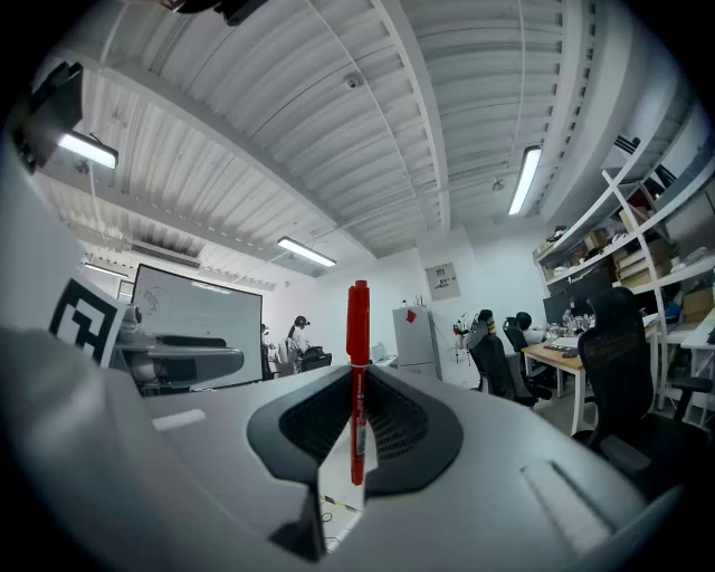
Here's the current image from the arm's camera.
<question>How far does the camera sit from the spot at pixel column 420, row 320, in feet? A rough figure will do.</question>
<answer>about 8 feet</answer>
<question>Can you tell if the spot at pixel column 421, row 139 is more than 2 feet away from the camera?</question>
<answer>yes</answer>
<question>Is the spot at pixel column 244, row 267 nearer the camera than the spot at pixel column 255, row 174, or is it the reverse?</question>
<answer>the spot at pixel column 255, row 174</answer>
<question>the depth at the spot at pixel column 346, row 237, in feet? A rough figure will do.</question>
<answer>about 8 feet</answer>
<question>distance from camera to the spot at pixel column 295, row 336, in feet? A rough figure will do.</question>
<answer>about 9 feet</answer>
